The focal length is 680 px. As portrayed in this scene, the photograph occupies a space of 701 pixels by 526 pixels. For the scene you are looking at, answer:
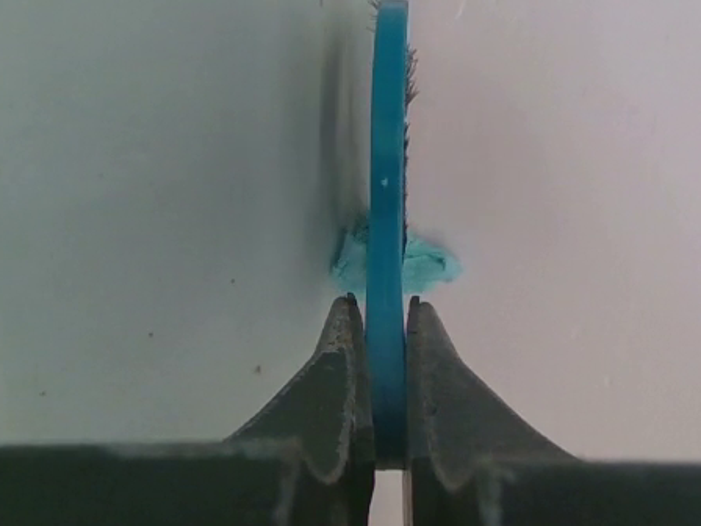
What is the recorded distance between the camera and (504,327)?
0.929 feet

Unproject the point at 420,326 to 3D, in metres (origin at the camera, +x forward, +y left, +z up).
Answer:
(0.121, -0.013, -0.011)

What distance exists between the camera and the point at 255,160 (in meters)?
0.190

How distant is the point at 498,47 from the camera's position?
25.4 centimetres

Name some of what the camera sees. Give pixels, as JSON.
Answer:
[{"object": "thin blue brush", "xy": [390, 158]}]

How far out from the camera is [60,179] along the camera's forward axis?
0.134m

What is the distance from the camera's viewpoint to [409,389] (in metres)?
0.095

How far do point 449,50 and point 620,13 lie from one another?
0.214 ft

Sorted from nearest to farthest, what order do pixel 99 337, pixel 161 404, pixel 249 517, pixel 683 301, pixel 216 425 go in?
pixel 249 517 < pixel 99 337 < pixel 161 404 < pixel 216 425 < pixel 683 301

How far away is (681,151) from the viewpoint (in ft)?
0.767

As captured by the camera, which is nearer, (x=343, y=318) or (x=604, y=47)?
(x=343, y=318)

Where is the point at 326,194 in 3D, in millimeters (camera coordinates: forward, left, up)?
(229, 8, 23)

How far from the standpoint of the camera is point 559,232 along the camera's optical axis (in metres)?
0.262

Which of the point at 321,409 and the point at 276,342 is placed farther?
the point at 276,342

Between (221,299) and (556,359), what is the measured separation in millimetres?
152

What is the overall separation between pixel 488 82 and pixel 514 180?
1.58 inches

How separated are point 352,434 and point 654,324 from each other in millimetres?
211

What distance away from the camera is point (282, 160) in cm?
20.2
